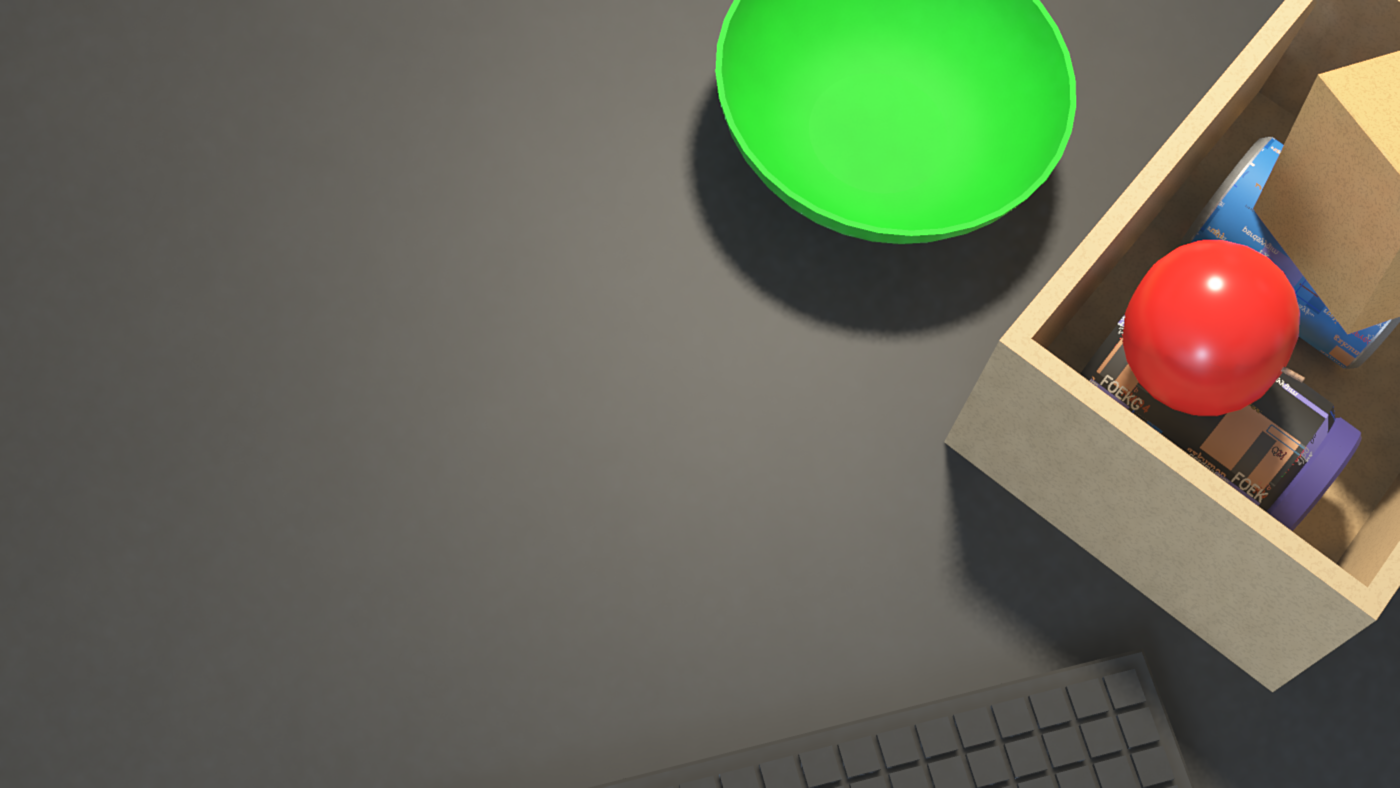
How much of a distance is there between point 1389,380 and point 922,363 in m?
0.248

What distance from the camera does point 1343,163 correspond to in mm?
849

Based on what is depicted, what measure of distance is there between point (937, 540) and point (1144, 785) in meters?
0.152

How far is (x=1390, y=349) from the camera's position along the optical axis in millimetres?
978

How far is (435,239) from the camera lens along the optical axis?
0.959 meters

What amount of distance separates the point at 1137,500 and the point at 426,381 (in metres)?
0.351

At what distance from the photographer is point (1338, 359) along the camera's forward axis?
0.942m

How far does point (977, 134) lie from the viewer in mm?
1005

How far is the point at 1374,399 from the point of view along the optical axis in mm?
965

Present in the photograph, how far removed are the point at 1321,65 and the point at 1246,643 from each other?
324mm

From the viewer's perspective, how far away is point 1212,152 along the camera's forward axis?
1.019 metres

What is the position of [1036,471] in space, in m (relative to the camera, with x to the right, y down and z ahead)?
(0.163, 0.038, 0.895)

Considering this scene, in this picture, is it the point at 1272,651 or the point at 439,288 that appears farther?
the point at 439,288

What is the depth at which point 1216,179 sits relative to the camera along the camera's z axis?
1012 millimetres

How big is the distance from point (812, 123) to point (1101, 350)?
0.216m

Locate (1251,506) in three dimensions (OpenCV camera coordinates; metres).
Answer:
(0.241, 0.049, 0.806)

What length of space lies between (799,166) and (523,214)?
0.150 m

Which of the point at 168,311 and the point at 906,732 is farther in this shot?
the point at 168,311

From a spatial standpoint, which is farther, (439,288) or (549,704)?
(439,288)

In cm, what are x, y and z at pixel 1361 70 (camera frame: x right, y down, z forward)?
(30.4, -14.9, 85.0)

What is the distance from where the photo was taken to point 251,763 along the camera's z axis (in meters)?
0.843
